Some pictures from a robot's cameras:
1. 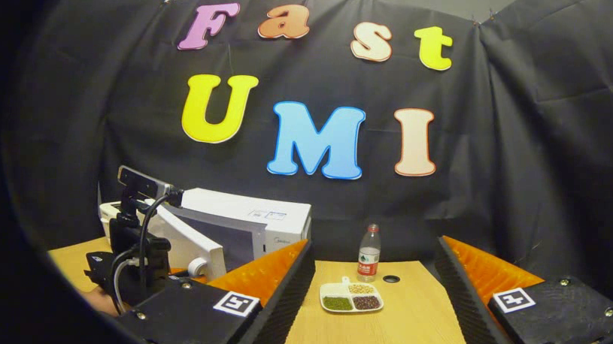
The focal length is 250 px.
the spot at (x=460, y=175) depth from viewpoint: 80.7 cm
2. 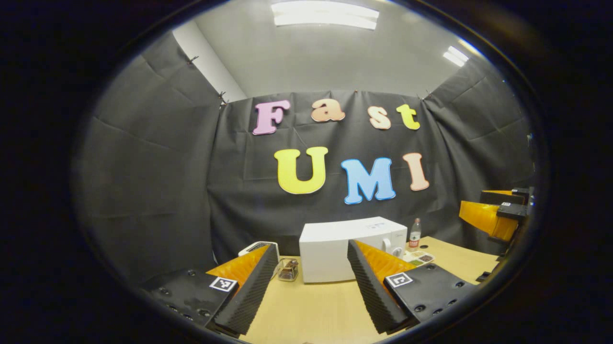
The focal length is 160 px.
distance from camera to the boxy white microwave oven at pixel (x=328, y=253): 50.1 cm
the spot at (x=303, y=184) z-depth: 94.6 cm
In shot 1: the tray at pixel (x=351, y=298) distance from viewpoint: 55.1 cm
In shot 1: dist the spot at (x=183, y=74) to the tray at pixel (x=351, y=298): 111.9 cm
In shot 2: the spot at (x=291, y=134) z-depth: 105.9 cm
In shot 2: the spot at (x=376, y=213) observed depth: 90.4 cm
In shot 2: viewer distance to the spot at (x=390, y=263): 8.3 cm
